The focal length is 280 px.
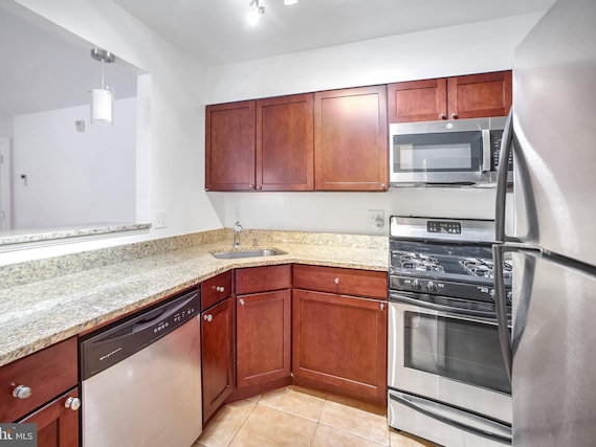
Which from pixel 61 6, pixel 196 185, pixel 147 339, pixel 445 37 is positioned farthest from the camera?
pixel 196 185

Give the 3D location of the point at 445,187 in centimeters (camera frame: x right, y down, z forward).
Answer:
(96, -23, 182)

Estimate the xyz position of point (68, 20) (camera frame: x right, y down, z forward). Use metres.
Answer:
(-1.13, -1.00, 1.40)

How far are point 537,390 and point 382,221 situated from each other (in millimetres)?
1580

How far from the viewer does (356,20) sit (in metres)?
1.81

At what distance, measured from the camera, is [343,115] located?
1.97m

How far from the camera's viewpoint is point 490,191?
75.5 inches

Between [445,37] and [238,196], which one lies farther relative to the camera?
[238,196]

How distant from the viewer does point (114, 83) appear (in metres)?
2.67

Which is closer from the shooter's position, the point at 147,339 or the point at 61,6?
the point at 147,339

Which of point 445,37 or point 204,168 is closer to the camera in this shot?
point 445,37

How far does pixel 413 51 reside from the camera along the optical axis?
6.44ft

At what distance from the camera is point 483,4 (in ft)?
5.47

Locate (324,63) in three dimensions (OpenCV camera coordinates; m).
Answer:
(0.20, -1.23, 2.16)

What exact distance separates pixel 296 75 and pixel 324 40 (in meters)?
0.32

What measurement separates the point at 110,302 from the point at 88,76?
8.38ft

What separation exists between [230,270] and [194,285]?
0.32 meters

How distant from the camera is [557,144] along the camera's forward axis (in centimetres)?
56

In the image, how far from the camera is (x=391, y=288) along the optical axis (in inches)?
61.8

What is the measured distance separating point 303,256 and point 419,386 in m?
0.97

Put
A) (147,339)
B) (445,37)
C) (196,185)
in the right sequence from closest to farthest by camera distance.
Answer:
(147,339) < (445,37) < (196,185)

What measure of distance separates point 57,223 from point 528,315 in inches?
188

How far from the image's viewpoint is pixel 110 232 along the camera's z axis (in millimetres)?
1673
